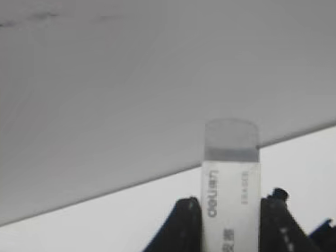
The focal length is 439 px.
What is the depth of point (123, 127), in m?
0.287
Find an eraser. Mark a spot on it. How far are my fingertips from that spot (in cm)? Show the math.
Where the fingertips would meet: pixel (229, 245), depth ≈ 12.0 cm
Eraser: pixel (230, 230), depth ≈ 10.3 cm
Ahead = object depth - fingertip depth = 10.3 - 12.0 = -1.7 cm
Right of the fingertips ≈ 0.0 cm
Down from the fingertips ≈ -0.9 cm
Distance = √(ahead² + right² + down²) = √((-1.7)² + 0.0² + (-0.9)²) = 1.9 cm
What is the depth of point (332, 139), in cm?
38.0
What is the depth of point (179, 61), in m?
0.269
